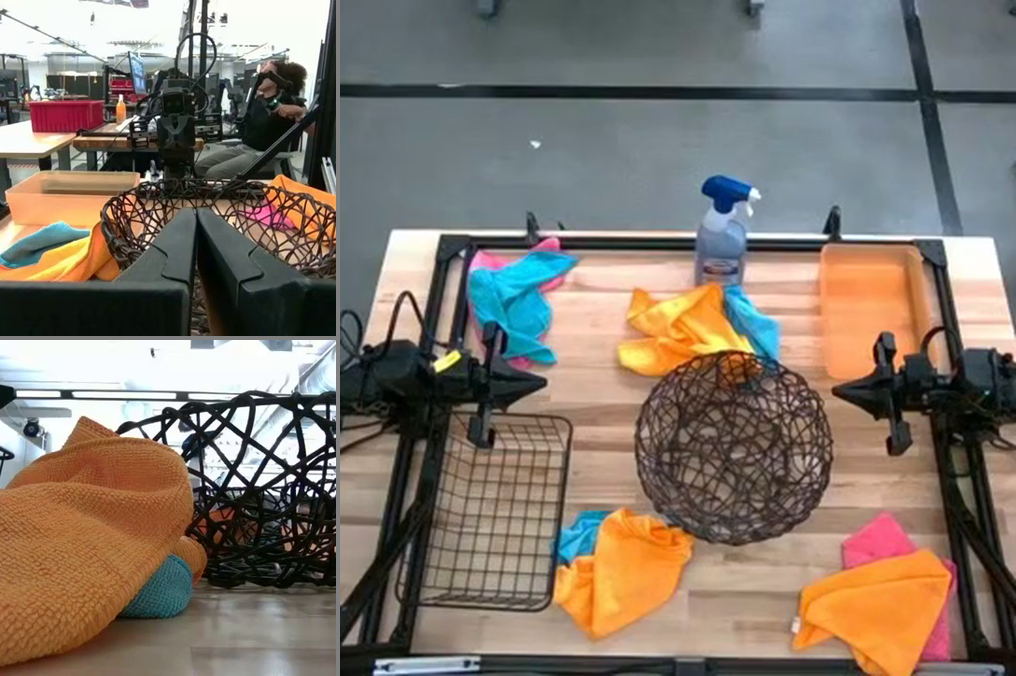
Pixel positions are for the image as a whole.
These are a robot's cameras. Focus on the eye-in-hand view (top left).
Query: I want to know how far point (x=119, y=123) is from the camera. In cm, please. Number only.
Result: 244.2
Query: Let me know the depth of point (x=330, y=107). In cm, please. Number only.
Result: 71.5
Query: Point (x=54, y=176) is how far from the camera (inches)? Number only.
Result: 30.5
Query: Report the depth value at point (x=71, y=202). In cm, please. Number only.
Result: 63.7
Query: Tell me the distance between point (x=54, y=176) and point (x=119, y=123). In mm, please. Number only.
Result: 1714
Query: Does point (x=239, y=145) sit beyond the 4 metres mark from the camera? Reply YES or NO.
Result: NO
